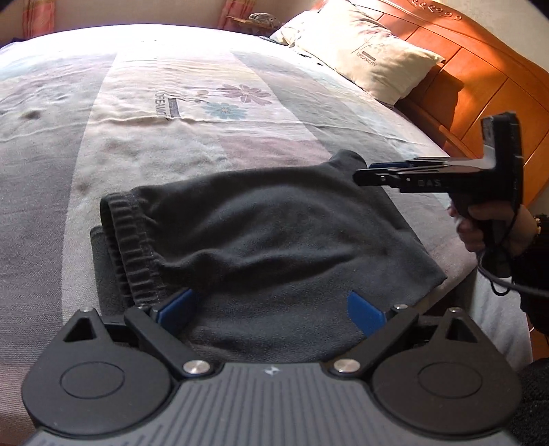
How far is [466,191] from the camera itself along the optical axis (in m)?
0.17

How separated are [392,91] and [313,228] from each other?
954mm

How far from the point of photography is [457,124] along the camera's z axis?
0.75 m

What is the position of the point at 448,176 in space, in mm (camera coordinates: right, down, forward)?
(154, -49, 180)

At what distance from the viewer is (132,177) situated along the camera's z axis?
0.21 metres

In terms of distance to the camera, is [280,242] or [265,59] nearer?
[280,242]

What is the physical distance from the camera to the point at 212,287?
0.15 metres

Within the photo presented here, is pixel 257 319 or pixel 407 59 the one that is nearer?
pixel 257 319

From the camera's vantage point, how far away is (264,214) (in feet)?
0.67

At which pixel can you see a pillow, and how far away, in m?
(363, 55), 0.829 m

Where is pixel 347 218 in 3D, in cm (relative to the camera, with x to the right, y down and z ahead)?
(7.5, -1.4, 24.7)

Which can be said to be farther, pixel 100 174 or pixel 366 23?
pixel 366 23

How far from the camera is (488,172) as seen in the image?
15.8cm

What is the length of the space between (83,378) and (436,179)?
258 millimetres

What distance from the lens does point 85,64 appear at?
36.5 centimetres

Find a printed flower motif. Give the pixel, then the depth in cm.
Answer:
(233, 100), 40.7 cm

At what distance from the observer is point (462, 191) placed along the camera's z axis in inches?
6.94

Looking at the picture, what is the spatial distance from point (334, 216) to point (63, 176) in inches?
10.60

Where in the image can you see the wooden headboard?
(480, 79)

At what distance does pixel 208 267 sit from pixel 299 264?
6.5 centimetres

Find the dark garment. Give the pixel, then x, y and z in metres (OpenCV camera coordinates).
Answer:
[274, 233], at (0.002, 0.001, 0.198)

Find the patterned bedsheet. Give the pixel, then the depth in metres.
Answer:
(171, 102), 0.335 metres
